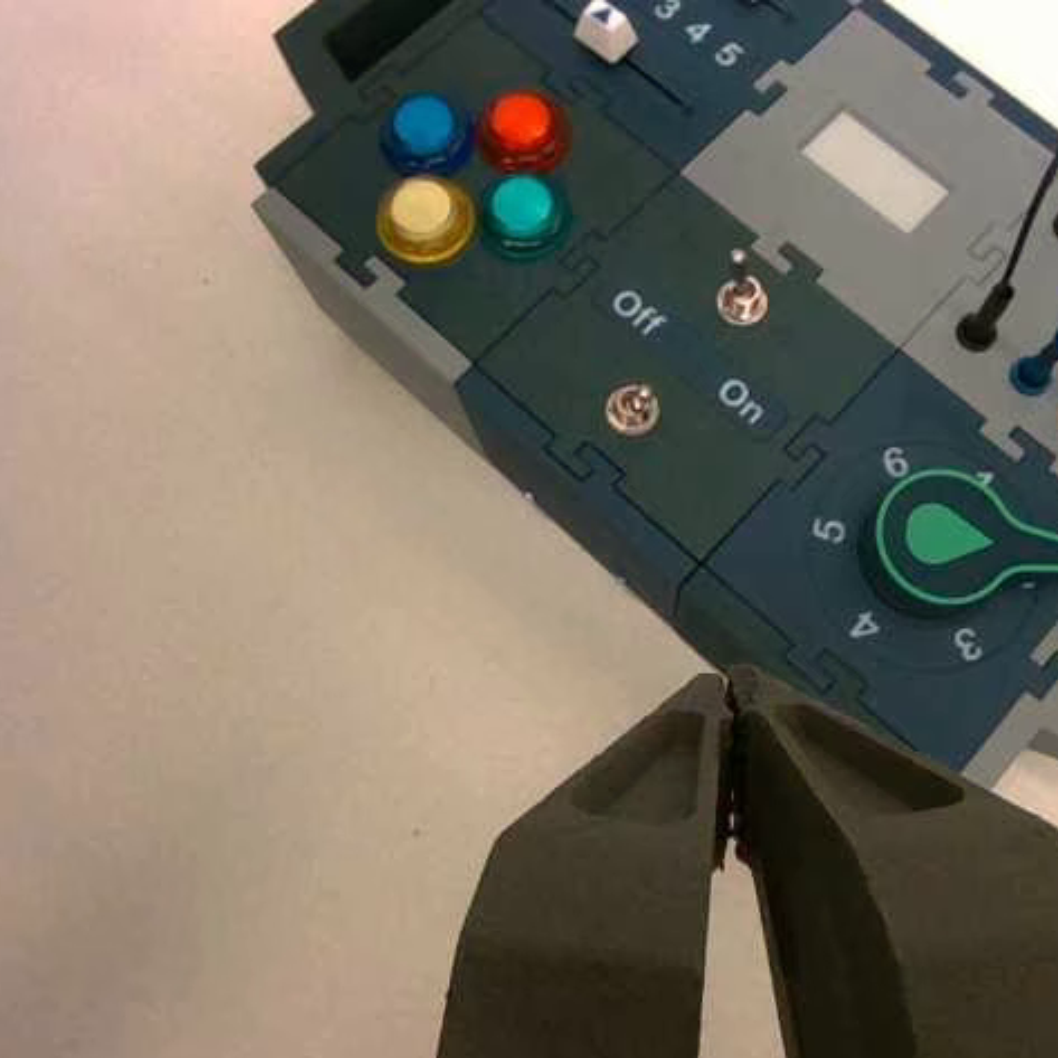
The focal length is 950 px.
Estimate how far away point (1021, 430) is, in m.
0.31
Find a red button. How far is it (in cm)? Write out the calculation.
Pixel: (524, 128)
Endpoints: (482, 131), (567, 131)
Apparent size = 567 - 482 = 85 px
Actual size ~ 2.9 cm
Distance = focal length * actual size / apparent size = 950 * 2.9 / 85 = 32.4 cm
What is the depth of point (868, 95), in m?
0.34
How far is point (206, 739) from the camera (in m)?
0.36
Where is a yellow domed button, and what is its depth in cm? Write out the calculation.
Pixel: (426, 213)
Endpoints: (379, 219), (475, 219)
Apparent size = 475 - 379 = 96 px
Actual size ~ 3.2 cm
Distance = focal length * actual size / apparent size = 950 * 3.2 / 96 = 31.7 cm
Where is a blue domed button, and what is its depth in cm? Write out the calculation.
Pixel: (426, 133)
Endpoints: (383, 134), (468, 134)
Apparent size = 468 - 383 = 85 px
Actual size ~ 2.9 cm
Distance = focal length * actual size / apparent size = 950 * 2.9 / 85 = 32.4 cm
